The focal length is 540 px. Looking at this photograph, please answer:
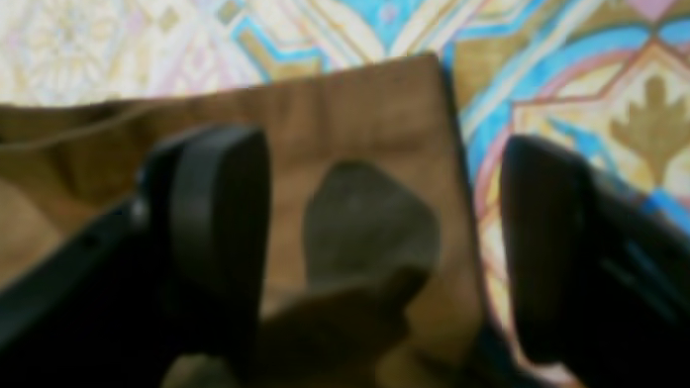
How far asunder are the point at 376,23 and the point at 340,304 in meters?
0.069

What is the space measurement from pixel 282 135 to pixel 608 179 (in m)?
0.069

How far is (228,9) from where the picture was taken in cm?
15.6

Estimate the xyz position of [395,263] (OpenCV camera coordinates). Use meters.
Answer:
(0.010, 0.014, 0.109)

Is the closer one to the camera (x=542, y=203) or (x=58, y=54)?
(x=542, y=203)

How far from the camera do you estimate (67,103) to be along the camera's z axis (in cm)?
18.2

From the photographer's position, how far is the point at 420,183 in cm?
11.0

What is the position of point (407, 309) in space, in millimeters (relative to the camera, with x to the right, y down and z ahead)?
(13, 23, 108)

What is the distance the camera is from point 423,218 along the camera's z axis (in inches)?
4.27

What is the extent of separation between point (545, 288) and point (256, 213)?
0.169 feet

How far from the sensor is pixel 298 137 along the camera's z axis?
0.119 meters

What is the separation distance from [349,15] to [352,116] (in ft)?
0.120

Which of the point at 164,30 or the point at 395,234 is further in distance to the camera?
the point at 164,30

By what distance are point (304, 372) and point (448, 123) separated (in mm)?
61

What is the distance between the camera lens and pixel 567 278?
8.0 centimetres

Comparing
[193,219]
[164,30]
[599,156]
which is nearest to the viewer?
[193,219]

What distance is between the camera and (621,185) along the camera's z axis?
0.106 m

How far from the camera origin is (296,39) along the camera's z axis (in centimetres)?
14.5

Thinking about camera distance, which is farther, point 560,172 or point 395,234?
point 395,234

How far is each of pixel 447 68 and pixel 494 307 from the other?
55 millimetres

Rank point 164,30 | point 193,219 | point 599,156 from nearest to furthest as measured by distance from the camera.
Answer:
point 193,219, point 599,156, point 164,30

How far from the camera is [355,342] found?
0.361 feet

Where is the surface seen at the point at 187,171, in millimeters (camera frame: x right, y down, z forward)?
(-23, -3, 83)
